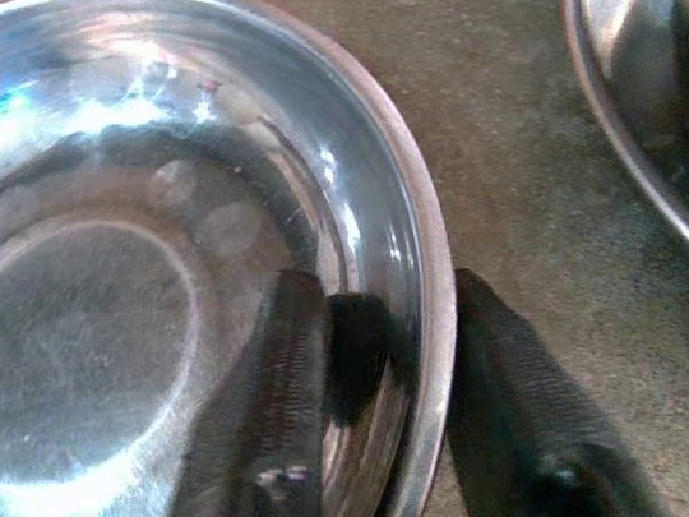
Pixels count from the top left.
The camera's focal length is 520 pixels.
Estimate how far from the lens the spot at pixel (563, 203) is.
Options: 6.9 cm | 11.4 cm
11.4 cm
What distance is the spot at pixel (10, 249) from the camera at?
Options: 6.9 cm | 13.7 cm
13.7 cm
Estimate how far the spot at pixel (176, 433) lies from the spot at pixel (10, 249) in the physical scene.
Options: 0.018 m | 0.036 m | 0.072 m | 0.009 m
0.072 m
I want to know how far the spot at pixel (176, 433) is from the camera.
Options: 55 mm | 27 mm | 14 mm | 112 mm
112 mm
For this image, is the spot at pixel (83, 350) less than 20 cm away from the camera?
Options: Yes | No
Yes
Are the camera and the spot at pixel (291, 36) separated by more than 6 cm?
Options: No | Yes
Yes
